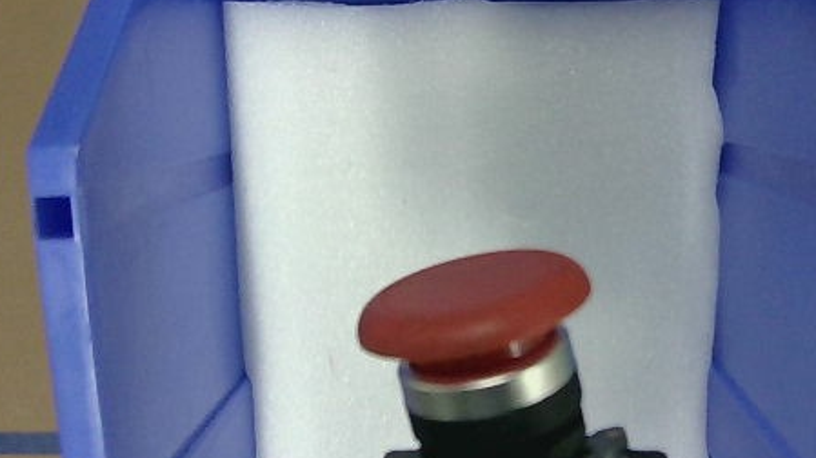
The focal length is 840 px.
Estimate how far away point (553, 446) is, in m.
0.132
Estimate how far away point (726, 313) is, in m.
0.291
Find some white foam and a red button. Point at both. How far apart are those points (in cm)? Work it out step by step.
White foam: pixel (417, 135), depth ≈ 29.5 cm
Red button: pixel (480, 313), depth ≈ 13.2 cm
Difference across the image ≈ 4.5 cm
Depth difference = 29.5 - 13.2 = 16.3 cm
Distance = √(difference across the image² + depth difference²) = √(4.5² + 16.3²) = 16.9 cm
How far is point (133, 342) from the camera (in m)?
0.219
